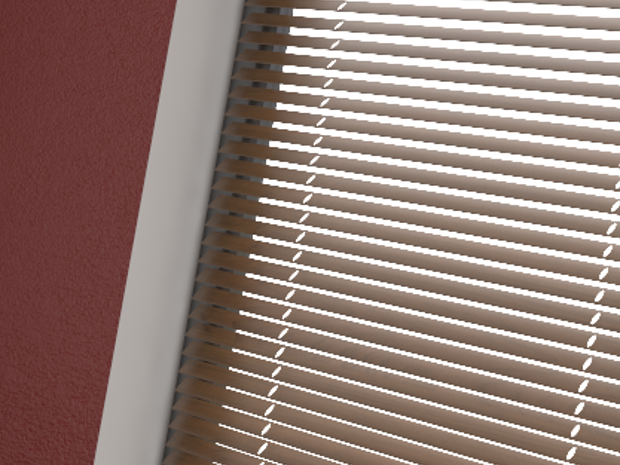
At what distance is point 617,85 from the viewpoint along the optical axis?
213 cm

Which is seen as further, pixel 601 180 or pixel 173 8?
pixel 173 8

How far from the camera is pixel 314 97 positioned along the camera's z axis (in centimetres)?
240

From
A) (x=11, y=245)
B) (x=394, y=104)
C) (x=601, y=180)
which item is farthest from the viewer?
(x=11, y=245)

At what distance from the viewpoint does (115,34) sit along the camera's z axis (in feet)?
7.88

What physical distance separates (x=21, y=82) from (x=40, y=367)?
55cm

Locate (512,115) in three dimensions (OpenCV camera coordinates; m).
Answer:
(0.33, -0.20, 2.26)

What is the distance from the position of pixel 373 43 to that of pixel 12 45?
0.72 m

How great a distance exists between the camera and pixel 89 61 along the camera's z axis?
2.43 m

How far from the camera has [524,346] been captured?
2.16m

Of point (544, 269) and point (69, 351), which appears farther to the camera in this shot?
point (69, 351)

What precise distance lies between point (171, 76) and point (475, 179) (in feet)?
1.85

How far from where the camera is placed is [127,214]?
236cm

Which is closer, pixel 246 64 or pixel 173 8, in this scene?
pixel 173 8

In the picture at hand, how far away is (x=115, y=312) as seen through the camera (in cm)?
235

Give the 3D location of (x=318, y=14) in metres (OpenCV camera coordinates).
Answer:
(0.02, -0.41, 2.46)

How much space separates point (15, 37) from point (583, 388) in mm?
1235

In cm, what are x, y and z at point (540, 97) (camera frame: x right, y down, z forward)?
(38, -22, 224)

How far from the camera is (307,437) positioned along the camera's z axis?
235 cm

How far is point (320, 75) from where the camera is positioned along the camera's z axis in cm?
245

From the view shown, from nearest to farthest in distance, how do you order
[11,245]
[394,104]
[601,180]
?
[601,180]
[394,104]
[11,245]

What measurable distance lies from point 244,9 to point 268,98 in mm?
206

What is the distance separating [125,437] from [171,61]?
69 cm
